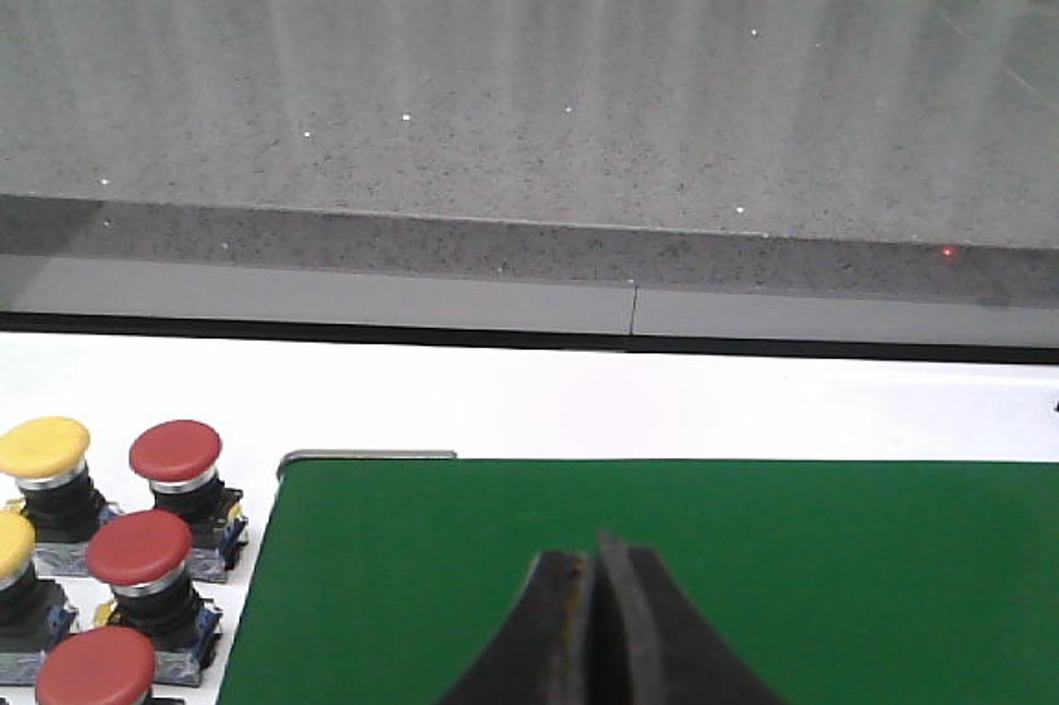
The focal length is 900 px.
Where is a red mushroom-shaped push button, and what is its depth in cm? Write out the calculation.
Pixel: (96, 676)
Opposite edges: (51, 653), (143, 699)
Apparent size = sqrt((143 - 51)**2 + (699 - 653)**2) = 103 px
True size ~ 3.8 cm
Depth = focal length * true size / apparent size = 900 * 3.8 / 103 = 33.2 cm
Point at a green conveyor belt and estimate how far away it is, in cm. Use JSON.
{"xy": [923, 602], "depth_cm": 37.2}
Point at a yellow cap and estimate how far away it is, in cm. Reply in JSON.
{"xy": [46, 446], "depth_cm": 40.0}
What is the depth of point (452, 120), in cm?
66.7
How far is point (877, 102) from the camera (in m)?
0.77
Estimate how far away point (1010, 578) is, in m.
0.39
